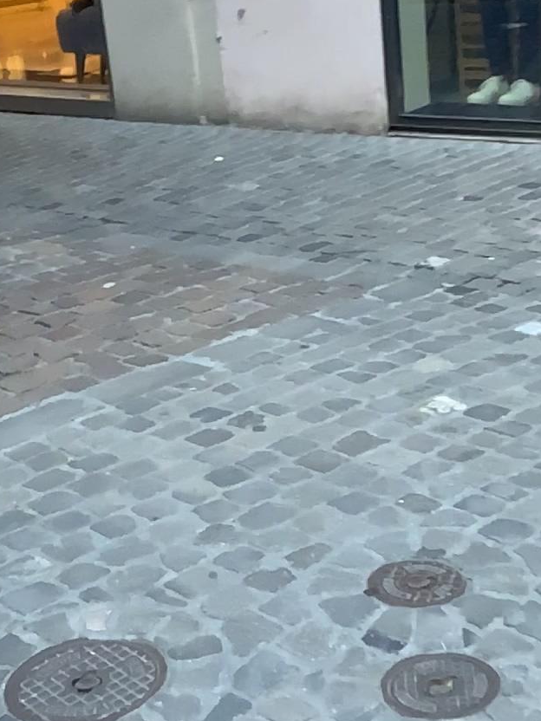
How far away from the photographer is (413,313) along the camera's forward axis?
385 centimetres

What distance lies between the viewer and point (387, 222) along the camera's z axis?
16.0 ft

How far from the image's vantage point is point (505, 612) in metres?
2.29

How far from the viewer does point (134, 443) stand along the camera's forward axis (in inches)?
123

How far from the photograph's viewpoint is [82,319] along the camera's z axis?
4.03 meters

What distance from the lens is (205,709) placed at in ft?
6.98

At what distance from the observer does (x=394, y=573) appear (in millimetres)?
2455

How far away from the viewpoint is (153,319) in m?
3.97

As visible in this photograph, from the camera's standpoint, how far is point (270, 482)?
9.41 feet
